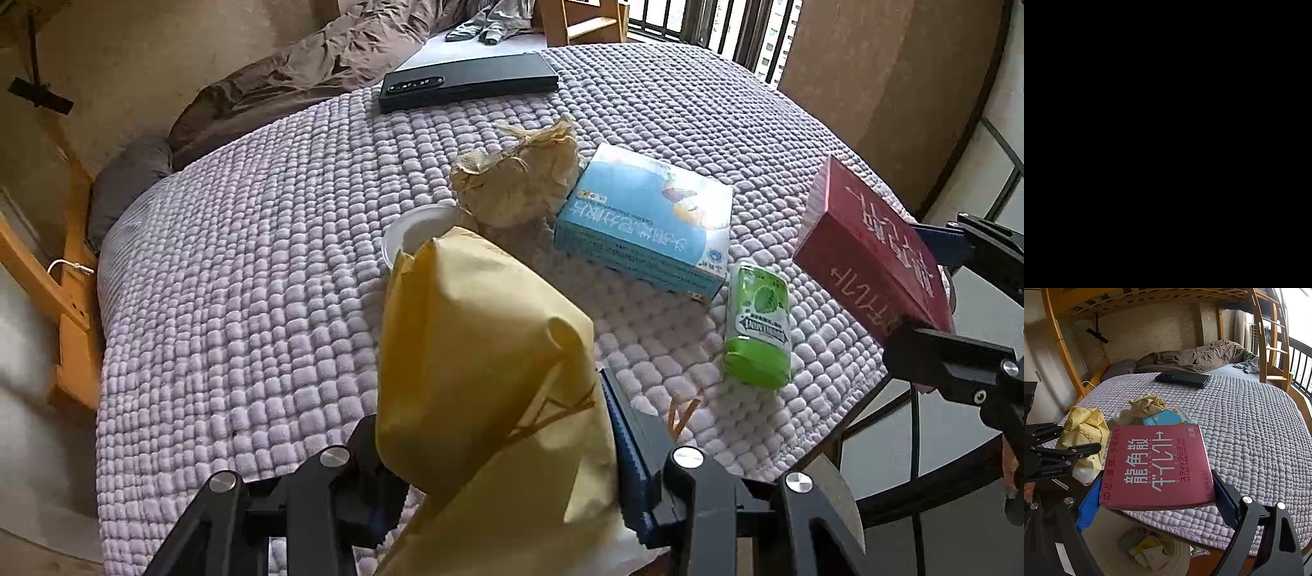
Q: the bin @ (1112, 543) or the blue box @ (1165, 419) nearer to camera
Format: JSON
A: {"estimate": "blue box"}
Q: Identify the one closer to the camera: the point at (1110, 447) or the point at (1129, 548). Format: JSON
A: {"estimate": "point at (1110, 447)"}
Q: Guess how far the red box @ (1156, 465) is from the lens. (Unit: cm) Format: JSON
A: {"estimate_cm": 9.9}
